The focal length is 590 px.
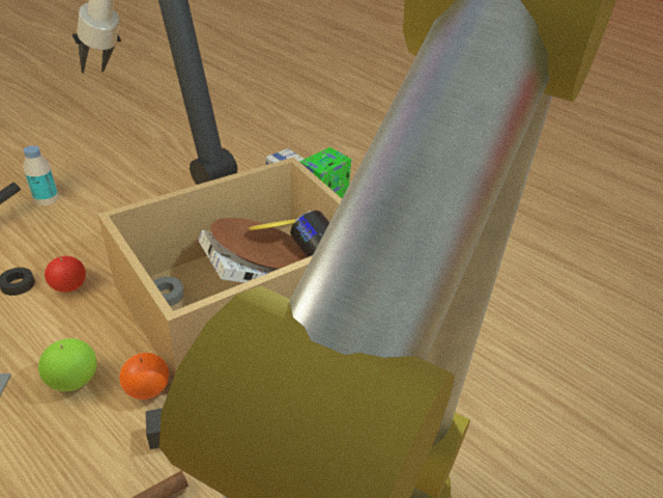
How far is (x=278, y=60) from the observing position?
6.710ft

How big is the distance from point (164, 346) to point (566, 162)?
1221 millimetres

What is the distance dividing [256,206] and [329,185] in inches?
6.42

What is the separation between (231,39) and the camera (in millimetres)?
2158

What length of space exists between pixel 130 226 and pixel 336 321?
34.70 inches

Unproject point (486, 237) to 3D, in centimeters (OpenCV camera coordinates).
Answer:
(12.9, -1.0, 48.4)

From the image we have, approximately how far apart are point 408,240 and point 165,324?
669 millimetres

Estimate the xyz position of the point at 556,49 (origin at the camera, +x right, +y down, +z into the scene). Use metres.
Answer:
(0.135, -0.120, 0.347)

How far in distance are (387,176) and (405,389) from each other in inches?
4.51

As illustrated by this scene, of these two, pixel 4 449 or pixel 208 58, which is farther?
pixel 208 58

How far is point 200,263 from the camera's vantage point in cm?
122.5

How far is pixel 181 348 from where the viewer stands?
926 millimetres

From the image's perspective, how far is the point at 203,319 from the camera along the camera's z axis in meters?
0.917

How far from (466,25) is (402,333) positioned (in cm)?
18.6

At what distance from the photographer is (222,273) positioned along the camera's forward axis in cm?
99.7

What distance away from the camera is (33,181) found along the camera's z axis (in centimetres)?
130.5

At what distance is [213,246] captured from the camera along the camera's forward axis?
106.4 centimetres

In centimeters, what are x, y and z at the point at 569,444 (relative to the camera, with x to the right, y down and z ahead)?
(38.7, 31.8, 94.0)

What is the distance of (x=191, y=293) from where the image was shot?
1157 millimetres
